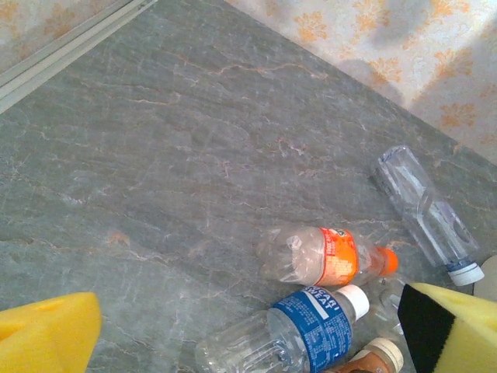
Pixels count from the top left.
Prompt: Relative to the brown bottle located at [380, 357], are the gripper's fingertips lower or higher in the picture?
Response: In the picture, the gripper's fingertips appear higher than the brown bottle located at [380, 357].

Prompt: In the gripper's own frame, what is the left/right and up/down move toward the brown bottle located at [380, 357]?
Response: 4.9 inches to the right and 7.6 inches down to line up with the brown bottle located at [380, 357].

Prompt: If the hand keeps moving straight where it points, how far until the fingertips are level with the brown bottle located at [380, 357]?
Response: Estimated 4.6 inches.

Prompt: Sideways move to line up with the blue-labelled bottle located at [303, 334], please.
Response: Maybe 1.7 inches to the right.

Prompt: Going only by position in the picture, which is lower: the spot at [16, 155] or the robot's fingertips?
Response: In the picture, the robot's fingertips appear lower than the spot at [16, 155].

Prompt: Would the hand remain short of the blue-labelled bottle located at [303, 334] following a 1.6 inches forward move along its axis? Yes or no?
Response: yes

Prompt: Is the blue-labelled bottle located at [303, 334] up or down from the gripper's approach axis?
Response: In the gripper's own frame, pointing straight at the blue-labelled bottle located at [303, 334] requires the gripper to move down.

